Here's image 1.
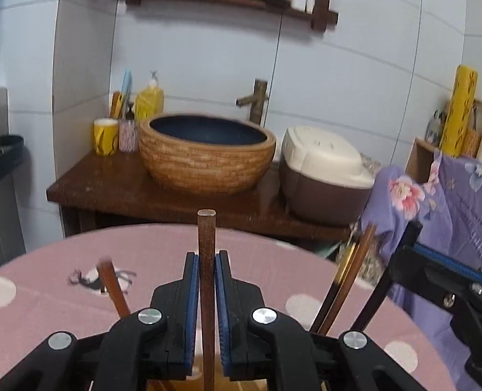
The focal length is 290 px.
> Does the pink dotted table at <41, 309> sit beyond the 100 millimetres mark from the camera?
Yes
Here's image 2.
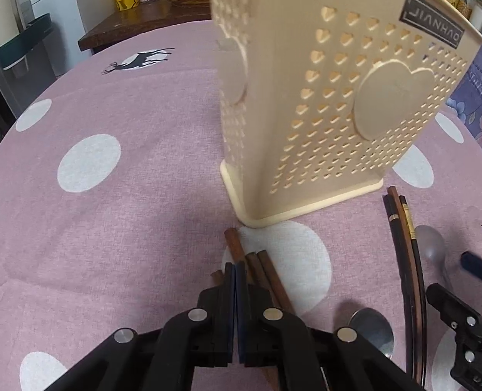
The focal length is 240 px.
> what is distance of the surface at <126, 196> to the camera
163 millimetres
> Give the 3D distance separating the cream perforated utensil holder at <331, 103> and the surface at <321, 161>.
44 millimetres
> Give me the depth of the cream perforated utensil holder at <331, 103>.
77 millimetres
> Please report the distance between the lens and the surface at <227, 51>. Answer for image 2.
78 millimetres
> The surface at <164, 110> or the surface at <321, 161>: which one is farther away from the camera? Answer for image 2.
The surface at <164, 110>
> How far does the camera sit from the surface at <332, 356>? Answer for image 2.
57 millimetres
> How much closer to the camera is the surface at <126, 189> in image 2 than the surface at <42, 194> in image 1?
523 millimetres
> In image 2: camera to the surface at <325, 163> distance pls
118 millimetres
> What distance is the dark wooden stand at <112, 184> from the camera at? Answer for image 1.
698 millimetres
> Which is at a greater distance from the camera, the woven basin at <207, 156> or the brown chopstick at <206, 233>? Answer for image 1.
The woven basin
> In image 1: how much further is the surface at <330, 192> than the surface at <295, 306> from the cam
185 millimetres
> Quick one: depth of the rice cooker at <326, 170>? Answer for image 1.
615 millimetres
